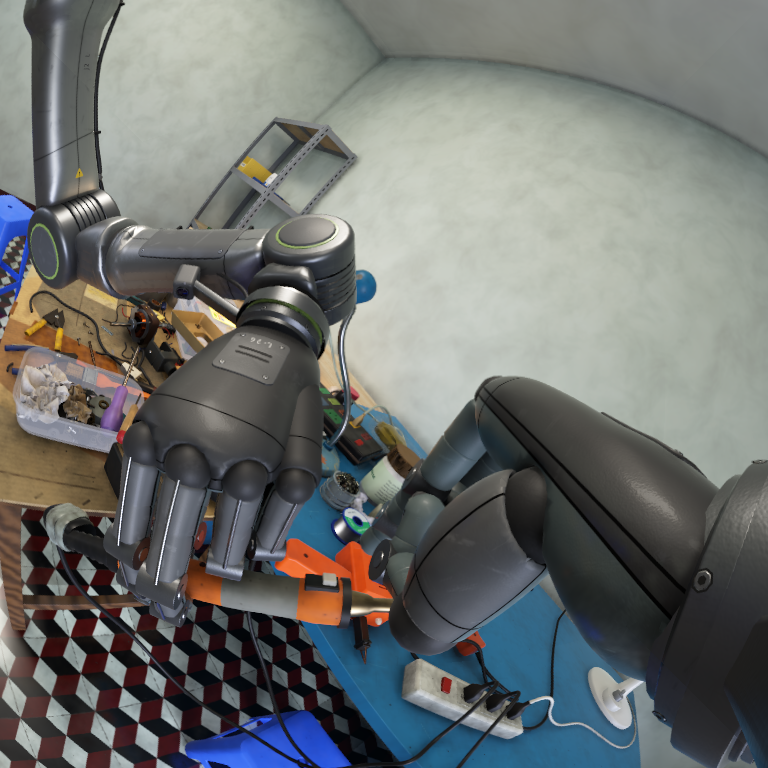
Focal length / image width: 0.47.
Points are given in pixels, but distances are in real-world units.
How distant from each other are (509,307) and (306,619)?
1198mm

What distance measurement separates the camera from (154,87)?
147.4cm

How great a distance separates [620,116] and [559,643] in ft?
6.653

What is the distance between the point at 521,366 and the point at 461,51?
2.207 metres

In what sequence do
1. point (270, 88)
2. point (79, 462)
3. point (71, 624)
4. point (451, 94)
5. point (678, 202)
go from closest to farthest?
point (79, 462) → point (71, 624) → point (678, 202) → point (451, 94) → point (270, 88)

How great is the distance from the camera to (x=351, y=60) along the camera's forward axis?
208.0cm

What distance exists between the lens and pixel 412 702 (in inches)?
11.83

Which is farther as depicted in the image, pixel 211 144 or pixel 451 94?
pixel 211 144

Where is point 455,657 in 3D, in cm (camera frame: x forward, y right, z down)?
(42.2, 10.8, 41.1)

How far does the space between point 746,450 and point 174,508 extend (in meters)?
1.289

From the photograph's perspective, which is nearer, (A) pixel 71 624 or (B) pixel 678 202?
(A) pixel 71 624

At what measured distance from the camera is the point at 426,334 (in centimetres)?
133.9

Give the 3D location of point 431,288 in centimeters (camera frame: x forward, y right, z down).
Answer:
(137.7, 18.8, -37.8)

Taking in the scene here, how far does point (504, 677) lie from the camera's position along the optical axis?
435 millimetres

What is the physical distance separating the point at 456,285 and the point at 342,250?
45.58 inches

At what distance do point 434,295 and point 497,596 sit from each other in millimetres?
1356

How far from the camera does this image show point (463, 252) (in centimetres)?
133.9

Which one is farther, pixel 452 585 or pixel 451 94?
pixel 451 94

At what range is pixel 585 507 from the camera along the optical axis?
6.1 cm

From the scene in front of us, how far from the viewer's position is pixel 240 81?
1.799m

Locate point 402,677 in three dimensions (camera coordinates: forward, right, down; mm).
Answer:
(335, 23, 359)

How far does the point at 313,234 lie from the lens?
242 mm

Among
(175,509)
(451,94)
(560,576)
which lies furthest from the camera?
(451,94)
